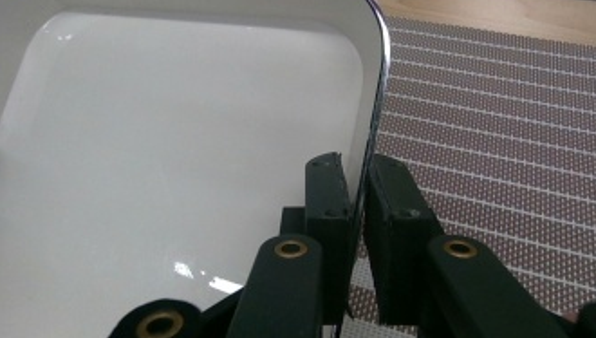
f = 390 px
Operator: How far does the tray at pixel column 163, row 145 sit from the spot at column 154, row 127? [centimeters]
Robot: Estimated: 0.8 cm.
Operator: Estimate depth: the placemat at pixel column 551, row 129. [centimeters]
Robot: 17.6 cm, roughly.
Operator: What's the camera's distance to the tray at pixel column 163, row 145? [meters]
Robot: The camera is 0.142 m from the tray at pixel column 163, row 145.
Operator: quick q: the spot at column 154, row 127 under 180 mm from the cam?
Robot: Yep.
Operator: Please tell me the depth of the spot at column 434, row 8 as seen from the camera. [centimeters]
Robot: Estimated at 23.1 cm.
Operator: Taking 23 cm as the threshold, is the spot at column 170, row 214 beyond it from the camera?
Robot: Nope.
